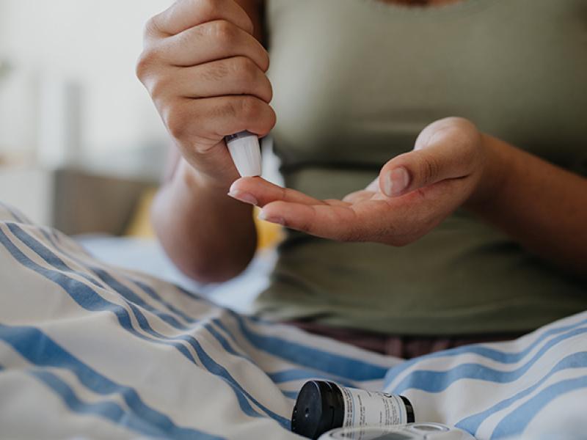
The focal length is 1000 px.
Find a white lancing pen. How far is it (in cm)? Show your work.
Location: (245, 153)
Endpoints: (238, 133), (254, 176)
Apparent size = √((254 − 238)² + (176 − 133)²) = 46 px
Physical size ≈ 3.0 cm
Depth = focal length × physical size ÷ apparent size = 1000 × 3.0 ÷ 46 = 65.2 cm
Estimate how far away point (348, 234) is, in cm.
61.7
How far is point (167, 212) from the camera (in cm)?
92.7
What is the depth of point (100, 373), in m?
0.545
